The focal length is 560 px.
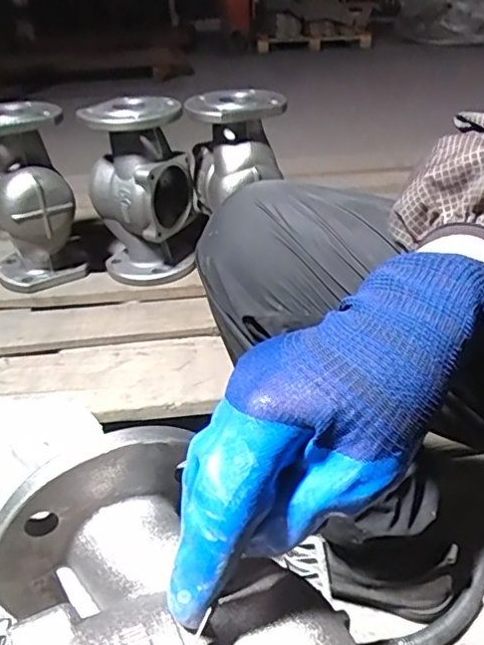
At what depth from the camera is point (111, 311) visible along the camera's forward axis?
0.907 metres

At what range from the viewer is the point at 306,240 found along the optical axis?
41.7 centimetres

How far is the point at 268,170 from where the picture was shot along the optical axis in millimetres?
890

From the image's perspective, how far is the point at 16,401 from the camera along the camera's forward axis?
2.277ft

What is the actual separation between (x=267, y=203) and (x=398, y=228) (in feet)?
0.475

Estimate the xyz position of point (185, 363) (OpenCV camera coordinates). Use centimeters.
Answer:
(-7.8, 5.7, 77.1)

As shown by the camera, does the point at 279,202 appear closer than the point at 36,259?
Yes

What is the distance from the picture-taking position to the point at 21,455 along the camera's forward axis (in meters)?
0.482

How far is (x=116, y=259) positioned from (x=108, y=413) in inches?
15.20

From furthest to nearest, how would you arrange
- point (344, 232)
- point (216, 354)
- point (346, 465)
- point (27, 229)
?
point (27, 229), point (216, 354), point (344, 232), point (346, 465)

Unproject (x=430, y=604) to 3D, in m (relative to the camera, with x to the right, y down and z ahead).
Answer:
(0.195, 0.292, 0.569)

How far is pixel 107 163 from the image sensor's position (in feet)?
2.941

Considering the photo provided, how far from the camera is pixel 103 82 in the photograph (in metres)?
2.514

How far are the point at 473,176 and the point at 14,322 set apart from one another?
77.1 cm

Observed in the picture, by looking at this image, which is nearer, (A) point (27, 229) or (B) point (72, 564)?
(B) point (72, 564)

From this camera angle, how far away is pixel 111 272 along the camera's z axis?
971mm

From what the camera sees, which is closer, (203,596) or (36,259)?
(203,596)

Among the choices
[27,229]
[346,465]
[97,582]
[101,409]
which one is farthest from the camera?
[27,229]

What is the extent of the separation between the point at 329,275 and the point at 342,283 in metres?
0.011

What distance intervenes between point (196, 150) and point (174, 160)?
0.206 ft

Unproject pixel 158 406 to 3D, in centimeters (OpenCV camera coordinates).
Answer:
(-10.5, 10.7, 70.2)

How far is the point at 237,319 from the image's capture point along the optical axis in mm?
436

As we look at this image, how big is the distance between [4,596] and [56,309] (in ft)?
2.104
